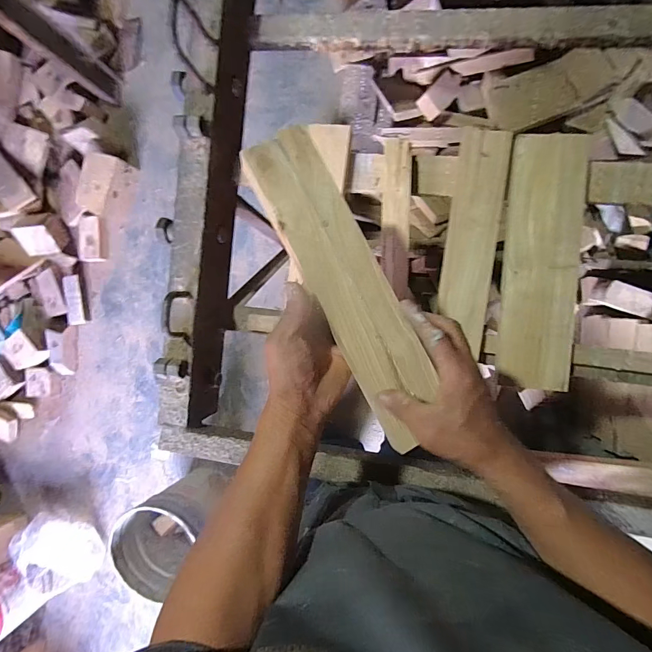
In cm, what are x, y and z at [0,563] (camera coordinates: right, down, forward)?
(-128.0, 94.3, 151.2)

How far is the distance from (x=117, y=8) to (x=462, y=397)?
1.992 m

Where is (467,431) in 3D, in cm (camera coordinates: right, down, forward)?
(11.9, 8.8, 30.2)

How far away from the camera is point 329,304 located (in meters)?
0.382

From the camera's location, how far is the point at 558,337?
555 mm

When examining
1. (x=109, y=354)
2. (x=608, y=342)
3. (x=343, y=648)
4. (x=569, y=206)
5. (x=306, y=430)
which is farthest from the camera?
(x=109, y=354)

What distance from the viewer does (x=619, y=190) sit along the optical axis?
22.29 inches

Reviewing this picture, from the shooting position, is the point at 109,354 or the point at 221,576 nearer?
the point at 221,576

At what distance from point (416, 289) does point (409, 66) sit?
69.6 centimetres

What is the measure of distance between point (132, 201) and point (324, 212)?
1.386m

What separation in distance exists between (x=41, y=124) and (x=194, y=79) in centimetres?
136.8

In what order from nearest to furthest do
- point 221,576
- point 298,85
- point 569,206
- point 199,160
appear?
point 221,576
point 569,206
point 199,160
point 298,85

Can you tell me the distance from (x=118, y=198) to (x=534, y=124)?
4.694 ft

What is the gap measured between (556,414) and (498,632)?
1169 mm

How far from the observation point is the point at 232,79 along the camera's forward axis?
26.36 inches

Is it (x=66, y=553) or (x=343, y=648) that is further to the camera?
(x=66, y=553)

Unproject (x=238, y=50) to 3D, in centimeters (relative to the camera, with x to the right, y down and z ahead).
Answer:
(-15.0, -48.1, 68.1)

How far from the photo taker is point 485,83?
3.539ft

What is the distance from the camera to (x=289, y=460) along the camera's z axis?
348 millimetres

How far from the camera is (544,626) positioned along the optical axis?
22.3cm

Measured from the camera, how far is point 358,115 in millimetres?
1332

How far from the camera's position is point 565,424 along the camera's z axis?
1152 millimetres
